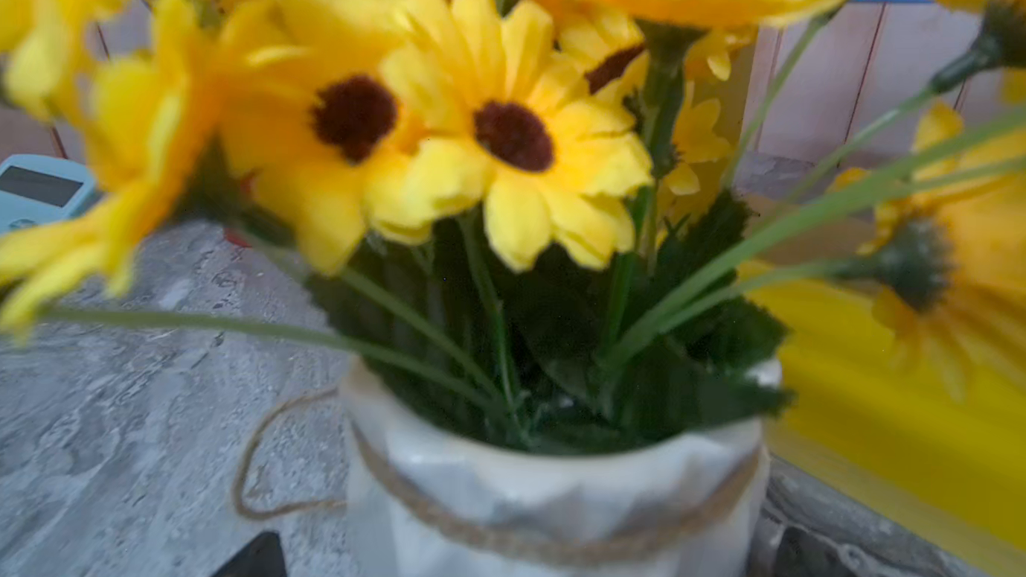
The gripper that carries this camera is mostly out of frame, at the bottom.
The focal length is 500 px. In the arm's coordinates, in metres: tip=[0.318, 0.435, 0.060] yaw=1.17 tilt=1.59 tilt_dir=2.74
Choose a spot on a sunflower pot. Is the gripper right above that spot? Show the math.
Sunflower pot: pixel (554, 574)
Going straight down, the gripper lands at: (536, 559)
Offset right in the image ≈ 0.003 m
Offset up in the image ≈ -0.015 m
Image right, in the arm's axes = (cos(yaw), sin(yaw)) = (cos(1.17), sin(1.17)) = (0.390, 0.921)
Image up, in the arm's axes = (-sin(yaw), cos(yaw)) = (-0.921, 0.390)
Move = offset right × image right + offset up × image up = 0.003 × (0.390, 0.921) + (-0.015) × (-0.921, 0.390) = (0.015, -0.003) m
New position = tip + move = (0.318, 0.435) + (0.015, -0.003) = (0.333, 0.432) m
Length of the move = √(0.015² + (-0.003)²) = 0.015 m
Lined up (within 0.02 m)? 0.015 < 0.02, so yes
